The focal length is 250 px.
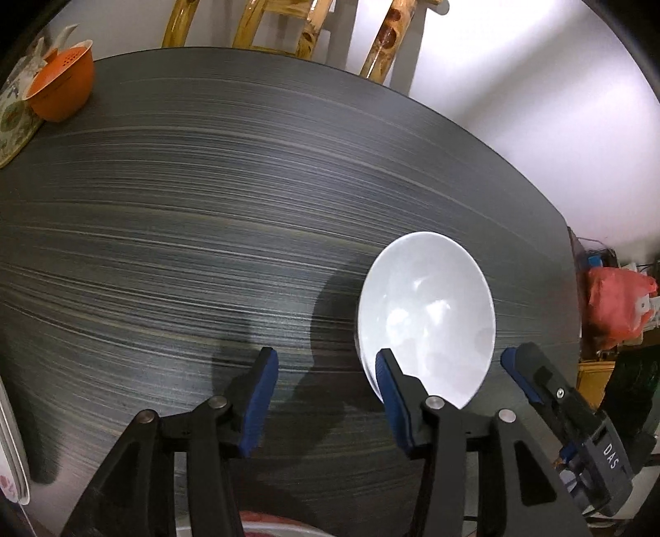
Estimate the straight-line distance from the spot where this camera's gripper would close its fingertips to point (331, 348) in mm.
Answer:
34

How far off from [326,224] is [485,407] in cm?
24.3

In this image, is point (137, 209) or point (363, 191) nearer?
point (137, 209)

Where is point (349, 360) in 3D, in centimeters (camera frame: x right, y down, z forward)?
(1.6, 5.2, 16.5)

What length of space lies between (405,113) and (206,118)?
219 millimetres

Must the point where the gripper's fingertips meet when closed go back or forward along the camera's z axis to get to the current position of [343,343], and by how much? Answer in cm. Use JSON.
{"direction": "forward", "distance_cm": 3.6}

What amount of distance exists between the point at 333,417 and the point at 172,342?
115 mm

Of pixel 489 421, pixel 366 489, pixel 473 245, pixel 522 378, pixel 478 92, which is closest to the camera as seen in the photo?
pixel 489 421

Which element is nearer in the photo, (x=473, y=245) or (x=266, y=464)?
(x=266, y=464)

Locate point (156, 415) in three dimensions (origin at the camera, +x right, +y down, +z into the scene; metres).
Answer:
(-0.057, 0.044, 0.063)

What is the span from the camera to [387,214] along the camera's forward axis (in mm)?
198

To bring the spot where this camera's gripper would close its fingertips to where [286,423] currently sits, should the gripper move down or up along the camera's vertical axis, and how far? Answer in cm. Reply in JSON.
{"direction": "down", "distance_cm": 5.5}

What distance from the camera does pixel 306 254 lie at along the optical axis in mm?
169

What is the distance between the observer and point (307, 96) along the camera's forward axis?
0.197 m

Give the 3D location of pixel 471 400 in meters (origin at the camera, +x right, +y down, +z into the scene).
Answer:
(0.142, 0.114, 0.198)

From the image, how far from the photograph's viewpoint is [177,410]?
0.402 ft

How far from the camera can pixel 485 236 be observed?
0.798ft

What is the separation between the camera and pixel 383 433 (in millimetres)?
164

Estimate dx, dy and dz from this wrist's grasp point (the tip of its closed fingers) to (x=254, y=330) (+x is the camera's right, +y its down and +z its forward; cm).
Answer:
(-4.3, -0.6, 1.8)

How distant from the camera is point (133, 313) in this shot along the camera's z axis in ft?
0.407

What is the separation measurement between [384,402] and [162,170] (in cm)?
20.1

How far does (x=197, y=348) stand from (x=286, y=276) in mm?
73

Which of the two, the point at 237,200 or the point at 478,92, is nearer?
the point at 237,200

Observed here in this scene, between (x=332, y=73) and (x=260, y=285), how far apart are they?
0.256 m

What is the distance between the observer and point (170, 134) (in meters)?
0.148

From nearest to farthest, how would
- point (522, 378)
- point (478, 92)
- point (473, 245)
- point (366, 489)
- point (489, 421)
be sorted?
point (489, 421), point (522, 378), point (366, 489), point (473, 245), point (478, 92)

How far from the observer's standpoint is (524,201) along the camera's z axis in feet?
1.028
